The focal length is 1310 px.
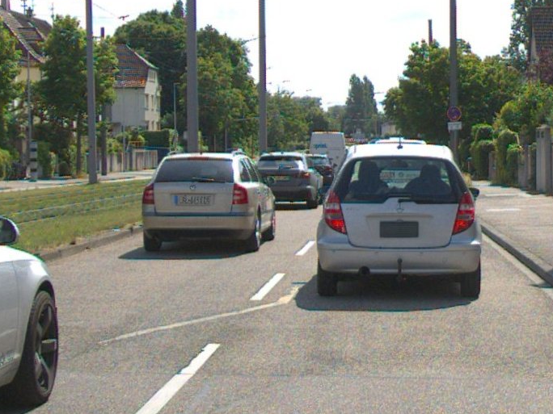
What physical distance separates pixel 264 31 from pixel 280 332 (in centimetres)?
4949

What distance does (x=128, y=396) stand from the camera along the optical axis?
8.29 metres

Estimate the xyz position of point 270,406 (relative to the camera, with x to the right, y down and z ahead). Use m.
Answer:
(-0.03, 1.13, 7.90)

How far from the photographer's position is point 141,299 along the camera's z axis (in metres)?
13.5

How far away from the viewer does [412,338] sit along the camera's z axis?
35.5 ft

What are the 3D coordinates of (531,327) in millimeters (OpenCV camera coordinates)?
(2235, 1012, 11352)

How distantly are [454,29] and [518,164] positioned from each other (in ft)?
35.1

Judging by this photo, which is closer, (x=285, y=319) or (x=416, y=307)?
(x=285, y=319)

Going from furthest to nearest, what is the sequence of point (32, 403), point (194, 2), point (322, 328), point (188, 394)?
point (194, 2) > point (322, 328) > point (188, 394) > point (32, 403)

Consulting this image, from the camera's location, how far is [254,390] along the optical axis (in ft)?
27.7

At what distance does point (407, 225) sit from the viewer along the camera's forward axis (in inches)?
517

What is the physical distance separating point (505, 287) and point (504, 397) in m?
6.57

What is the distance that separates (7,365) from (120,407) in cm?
83

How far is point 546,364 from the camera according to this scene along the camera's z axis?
9469 millimetres

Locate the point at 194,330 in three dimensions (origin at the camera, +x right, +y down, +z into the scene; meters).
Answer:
(-0.68, 1.00, 11.28)

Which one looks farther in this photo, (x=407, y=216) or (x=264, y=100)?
(x=264, y=100)

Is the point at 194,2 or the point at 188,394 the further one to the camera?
the point at 194,2

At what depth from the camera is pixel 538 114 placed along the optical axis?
52291 millimetres

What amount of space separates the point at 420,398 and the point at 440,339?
8.37 ft

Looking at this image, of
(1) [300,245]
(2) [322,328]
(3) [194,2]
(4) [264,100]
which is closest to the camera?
(2) [322,328]

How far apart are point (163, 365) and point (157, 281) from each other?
237 inches

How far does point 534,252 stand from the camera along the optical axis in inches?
713

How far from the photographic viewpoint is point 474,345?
1042 cm
